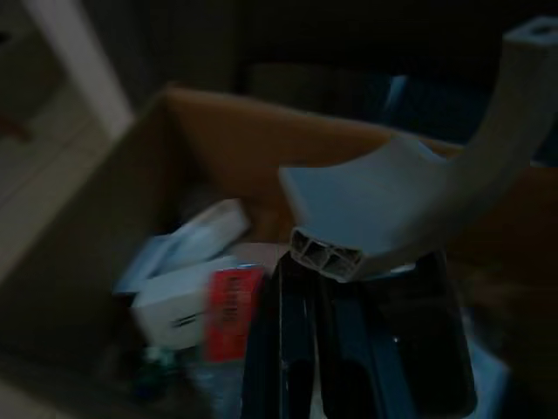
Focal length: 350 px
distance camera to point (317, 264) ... 3.1 inches
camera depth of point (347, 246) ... 2.9 inches
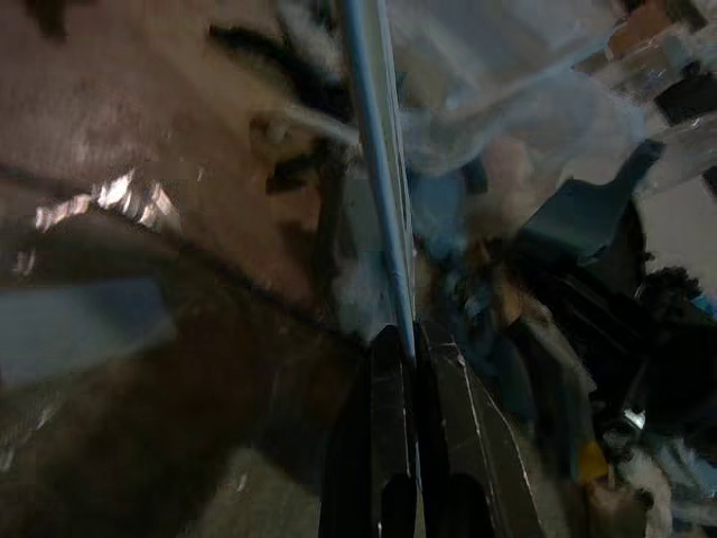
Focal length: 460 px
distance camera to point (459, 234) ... 9.4 inches
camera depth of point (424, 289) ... 8.7 inches
